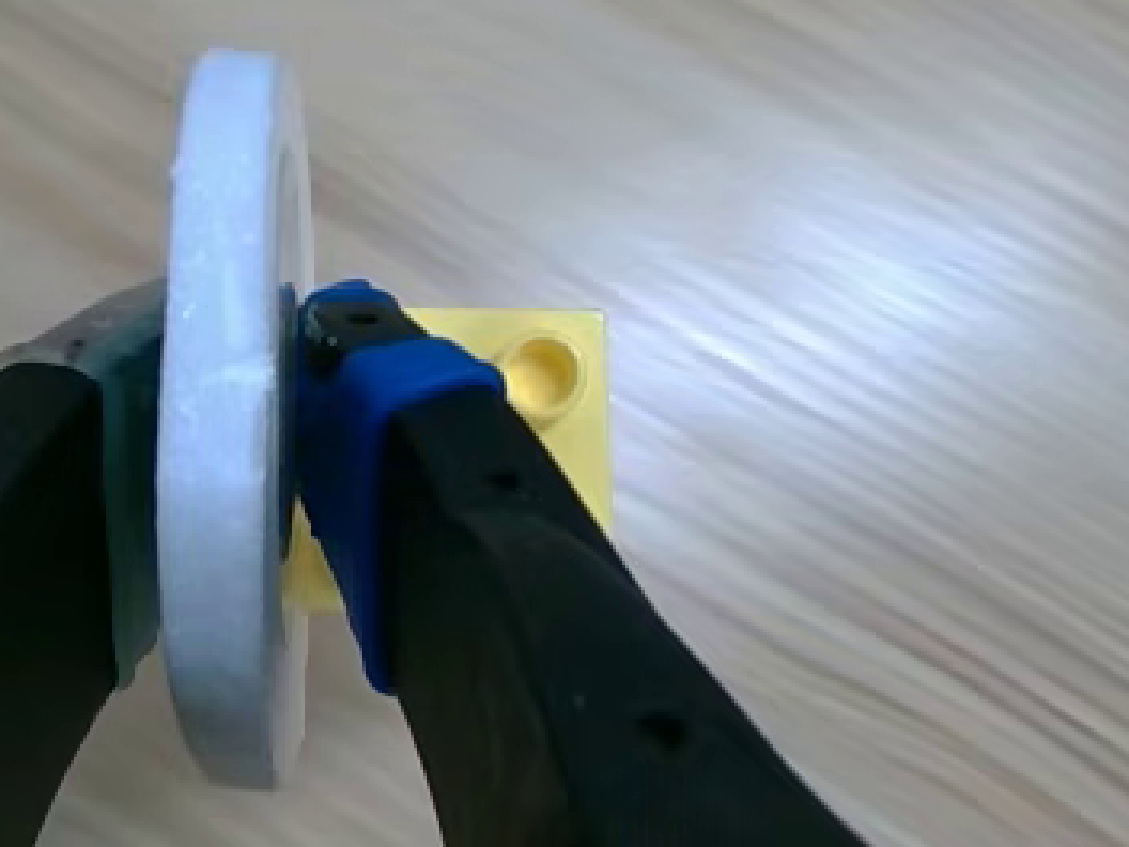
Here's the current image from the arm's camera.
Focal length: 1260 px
If a robot asked for the leftmost of the yellow block near 543,348 and the white disc picked the yellow block near 543,348, did it make a mistake? Format: JSON
Answer: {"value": "yes"}
If the gripper were lined up over the white disc but meant to reach the yellow block near 543,348, which way should it shift in the image, right or left? Format: JSON
Answer: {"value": "right"}
Looking from the bottom of the picture upward, is the white disc seen later than the yellow block near 543,348? Format: JSON
Answer: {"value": "yes"}
